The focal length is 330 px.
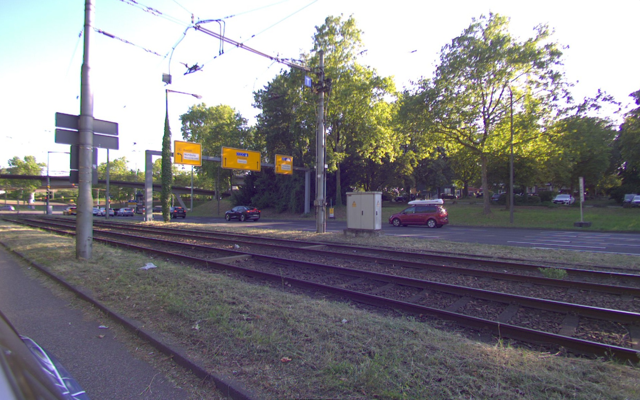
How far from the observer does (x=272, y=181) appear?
52664mm

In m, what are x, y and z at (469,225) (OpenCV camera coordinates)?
(12.00, 1.99, 25.79)

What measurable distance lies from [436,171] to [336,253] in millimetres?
48444

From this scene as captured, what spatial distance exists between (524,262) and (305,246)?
6.95m

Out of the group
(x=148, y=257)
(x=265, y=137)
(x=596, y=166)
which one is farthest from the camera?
(x=596, y=166)

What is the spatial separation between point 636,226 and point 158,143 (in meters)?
31.7

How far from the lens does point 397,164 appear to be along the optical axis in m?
43.7

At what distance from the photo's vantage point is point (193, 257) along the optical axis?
32.3 ft

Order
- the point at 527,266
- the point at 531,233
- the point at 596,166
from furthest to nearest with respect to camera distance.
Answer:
the point at 596,166
the point at 531,233
the point at 527,266

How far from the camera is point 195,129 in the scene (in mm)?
68671

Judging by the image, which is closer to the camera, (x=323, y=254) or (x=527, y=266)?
(x=527, y=266)

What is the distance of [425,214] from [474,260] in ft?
51.3

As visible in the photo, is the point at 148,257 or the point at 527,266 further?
the point at 148,257

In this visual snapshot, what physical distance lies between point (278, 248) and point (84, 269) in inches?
231

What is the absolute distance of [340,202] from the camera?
4036cm

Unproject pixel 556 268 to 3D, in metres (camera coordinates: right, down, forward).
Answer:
(4.93, 1.38, 6.78)

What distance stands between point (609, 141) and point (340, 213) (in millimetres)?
24010

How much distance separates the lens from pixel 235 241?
575 inches

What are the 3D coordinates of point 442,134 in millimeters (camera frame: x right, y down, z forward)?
(12985, -6397, 33788)

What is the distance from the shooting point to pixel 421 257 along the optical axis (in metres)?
9.58

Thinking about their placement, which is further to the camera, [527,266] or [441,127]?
[441,127]

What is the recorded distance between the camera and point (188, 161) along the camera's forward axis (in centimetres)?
2934

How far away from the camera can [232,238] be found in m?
15.8
